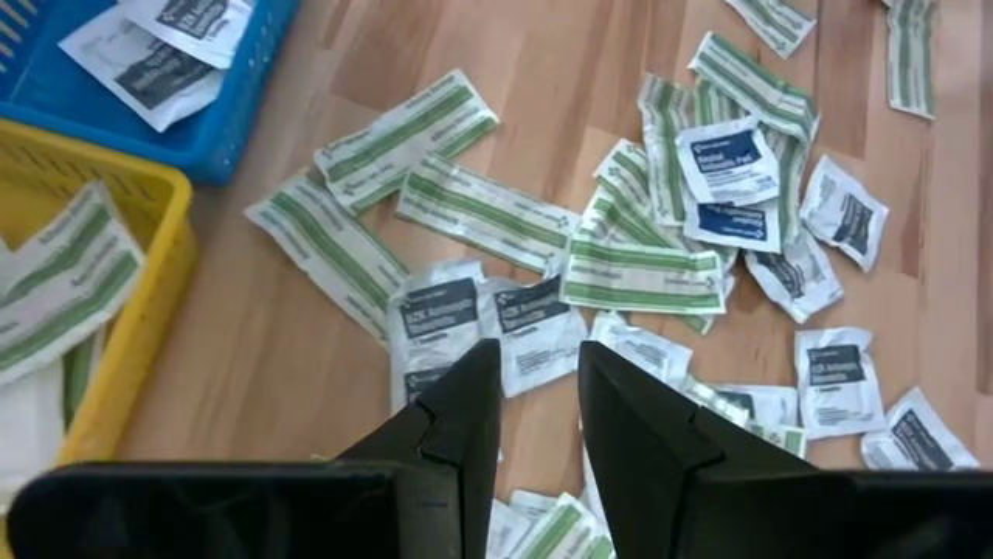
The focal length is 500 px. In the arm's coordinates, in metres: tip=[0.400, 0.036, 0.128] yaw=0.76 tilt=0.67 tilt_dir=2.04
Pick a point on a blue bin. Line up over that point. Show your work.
Blue bin: pixel (53, 98)
Spot straight below the gripper: (464, 403)
Gap right in the picture: about -0.173 m
Gap up in the picture: about 0.117 m
Picture right, in the arm's axes = (cos(yaw), sin(yaw)) = (cos(0.76), sin(0.76)) = (0.725, 0.689)
Picture up, in the arm's axes = (-sin(yaw), cos(yaw)) = (-0.689, 0.725)
Move = gap right * picture right + gap up * picture up = -0.173 * (0.725, 0.689) + 0.117 * (-0.689, 0.725) = (-0.206, -0.034) m
Goal = tip + move = (0.400, 0.036) + (-0.206, -0.034) = (0.194, 0.002) m
Length of the move = sqrt((-0.206)^2 + (-0.034)^2) = 0.209 m
Already lined up (within 0.02 m)? 0.209 >= 0.02, so no
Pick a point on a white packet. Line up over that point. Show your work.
White packet: pixel (835, 370)
Spot straight below the gripper: (464, 403)
Gap right in the picture: about 0.200 m
Gap up in the picture: about 0.019 m
Picture right, in the arm's axes = (cos(yaw), sin(yaw)) = (cos(0.76), sin(0.76)) = (0.725, 0.689)
Picture up, in the arm's axes = (-sin(yaw), cos(yaw)) = (-0.689, 0.725)
Move = gap right * picture right + gap up * picture up = 0.200 * (0.725, 0.689) + 0.019 * (-0.689, 0.725) = (0.132, 0.152) m
Goal = tip + move = (0.400, 0.036) + (0.132, 0.152) = (0.532, 0.188) m
Length of the move = sqrt(0.132^2 + 0.152^2) = 0.201 m
Already lined up (within 0.02 m)? 0.201 >= 0.02, so no
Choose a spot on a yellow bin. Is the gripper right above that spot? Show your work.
Yellow bin: pixel (50, 162)
Spot straight below the gripper: (464, 403)
Gap right in the picture: about -0.149 m
Gap up in the picture: about 0.073 m
Picture right, in the arm's axes = (cos(yaw), sin(yaw)) = (cos(0.76), sin(0.76)) = (0.725, 0.689)
Picture up, in the arm's axes = (-sin(yaw), cos(yaw)) = (-0.689, 0.725)
Move = gap right * picture right + gap up * picture up = -0.149 * (0.725, 0.689) + 0.073 * (-0.689, 0.725) = (-0.158, -0.050) m
Goal = tip + move = (0.400, 0.036) + (-0.158, -0.050) = (0.242, -0.014) m
Length of the move = sqrt((-0.158)^2 + (-0.050)^2) = 0.166 m
Lined up (within 0.02 m)? 0.166 >= 0.02, so no
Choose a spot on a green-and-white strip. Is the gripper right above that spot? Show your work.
Green-and-white strip: pixel (439, 123)
Spot straight below the gripper: (464, 403)
Gap right in the picture: about -0.017 m
Gap up in the picture: about 0.130 m
Picture right, in the arm's axes = (cos(yaw), sin(yaw)) = (cos(0.76), sin(0.76)) = (0.725, 0.689)
Picture up, in the arm's axes = (-sin(yaw), cos(yaw)) = (-0.689, 0.725)
Move = gap right * picture right + gap up * picture up = -0.017 * (0.725, 0.689) + 0.130 * (-0.689, 0.725) = (-0.102, 0.083) m
Goal = tip + move = (0.400, 0.036) + (-0.102, 0.083) = (0.298, 0.119) m
Length of the move = sqrt((-0.102)^2 + 0.083^2) = 0.132 m
Lined up (within 0.02 m)? 0.132 >= 0.02, so no
